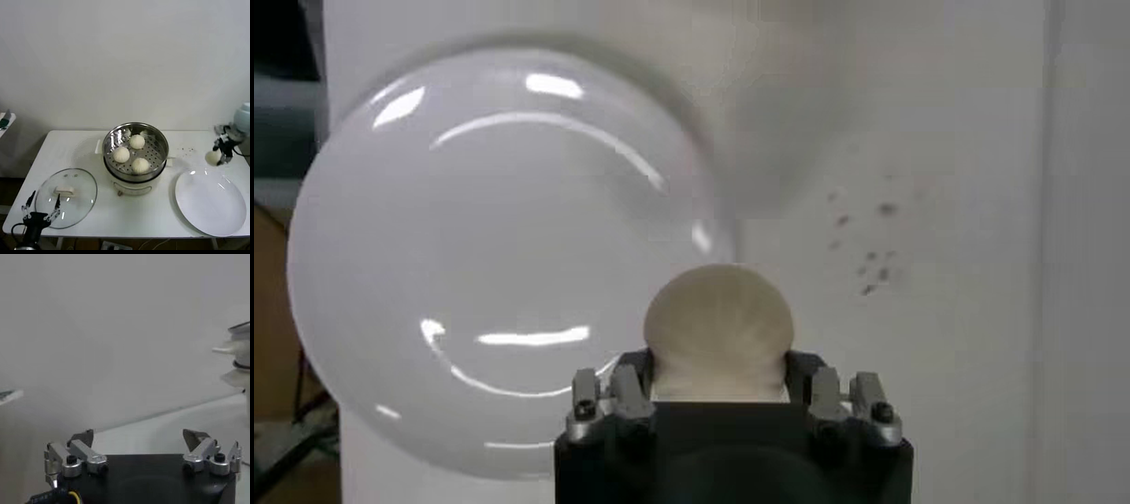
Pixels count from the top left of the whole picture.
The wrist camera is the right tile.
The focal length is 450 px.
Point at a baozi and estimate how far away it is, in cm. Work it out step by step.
Position in the image: (718, 318)
Endpoints: (643, 333), (793, 333)
Apparent size = 793 - 643 = 150 px
True size ≈ 7.3 cm
Depth = focal length · true size / apparent size = 450 · 7.3 / 150 = 21.9 cm
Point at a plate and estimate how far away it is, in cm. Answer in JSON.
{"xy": [460, 261], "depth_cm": 34.7}
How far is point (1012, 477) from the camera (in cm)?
42.6
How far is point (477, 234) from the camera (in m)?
0.35
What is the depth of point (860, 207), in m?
0.39
